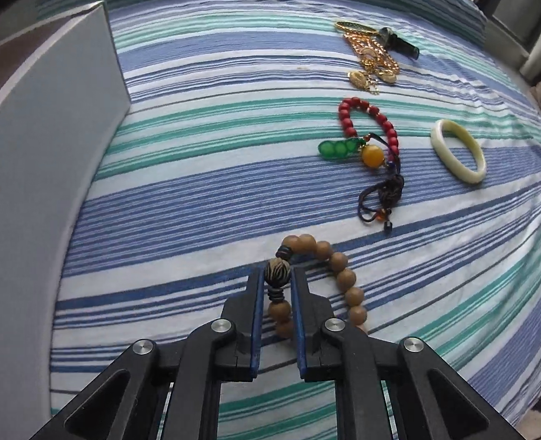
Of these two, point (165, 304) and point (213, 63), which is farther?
point (213, 63)

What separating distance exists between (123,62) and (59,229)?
0.20 meters

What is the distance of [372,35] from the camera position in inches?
10.63

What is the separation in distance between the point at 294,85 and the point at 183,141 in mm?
116

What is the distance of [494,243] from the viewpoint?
0.568 ft

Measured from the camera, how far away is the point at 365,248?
6.19 inches

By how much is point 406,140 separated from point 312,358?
0.21 m

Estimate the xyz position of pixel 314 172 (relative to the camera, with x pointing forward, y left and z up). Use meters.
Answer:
(0.176, -0.031, 0.033)

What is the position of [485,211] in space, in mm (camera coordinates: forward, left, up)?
(187, -211, 6)

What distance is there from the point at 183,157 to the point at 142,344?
133 millimetres

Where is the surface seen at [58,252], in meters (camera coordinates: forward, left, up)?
(0.119, 0.133, -0.022)

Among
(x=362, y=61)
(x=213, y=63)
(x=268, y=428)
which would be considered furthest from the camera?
(x=362, y=61)

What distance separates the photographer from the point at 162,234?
145mm

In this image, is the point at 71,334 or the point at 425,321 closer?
the point at 71,334

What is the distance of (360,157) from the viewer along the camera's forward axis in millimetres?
188

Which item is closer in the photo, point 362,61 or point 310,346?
point 310,346

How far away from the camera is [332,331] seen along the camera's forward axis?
74mm

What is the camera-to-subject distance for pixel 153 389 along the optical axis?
5.6 cm

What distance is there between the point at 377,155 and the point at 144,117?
7.33 inches

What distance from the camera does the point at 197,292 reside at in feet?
0.44

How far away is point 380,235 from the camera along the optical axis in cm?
16.2

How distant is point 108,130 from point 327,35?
0.29 meters

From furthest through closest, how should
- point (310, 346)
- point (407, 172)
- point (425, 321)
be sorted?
1. point (407, 172)
2. point (425, 321)
3. point (310, 346)
